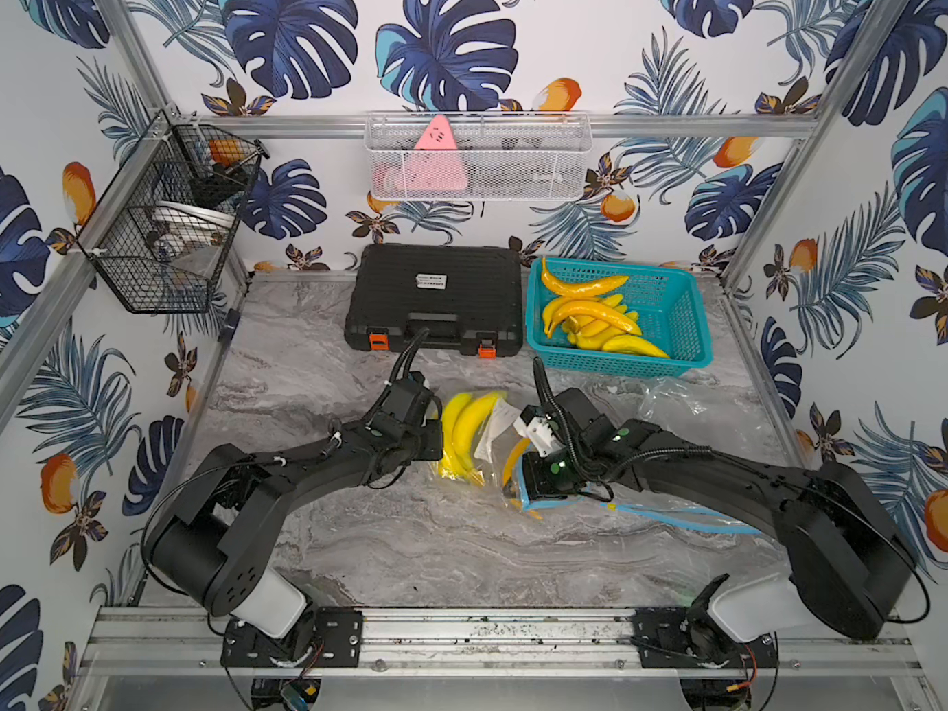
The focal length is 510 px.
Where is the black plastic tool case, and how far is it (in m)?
(430, 299), 1.103 m
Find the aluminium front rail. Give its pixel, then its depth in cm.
(541, 646), 76.1 cm
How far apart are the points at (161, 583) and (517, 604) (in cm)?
53.1
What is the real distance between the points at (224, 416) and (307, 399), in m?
0.16
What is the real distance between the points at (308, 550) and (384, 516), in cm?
13.2
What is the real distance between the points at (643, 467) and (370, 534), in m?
0.48
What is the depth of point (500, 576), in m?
0.82
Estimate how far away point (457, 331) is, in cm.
106.1
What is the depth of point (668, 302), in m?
1.14
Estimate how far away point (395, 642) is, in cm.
77.1
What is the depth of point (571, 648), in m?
0.76
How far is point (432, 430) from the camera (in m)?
0.84
